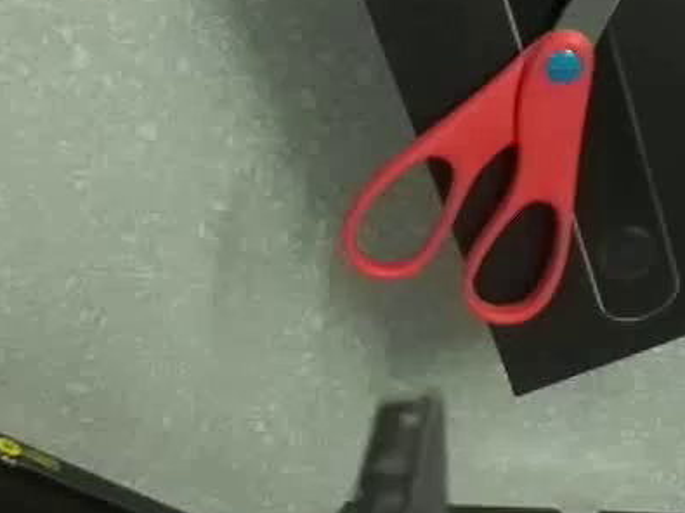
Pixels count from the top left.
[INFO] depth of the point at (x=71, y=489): 494 mm
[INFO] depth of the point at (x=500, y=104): 359 mm
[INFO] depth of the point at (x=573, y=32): 347 mm
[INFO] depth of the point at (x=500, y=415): 514 mm
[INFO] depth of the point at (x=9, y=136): 451 mm
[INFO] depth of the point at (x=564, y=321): 403 mm
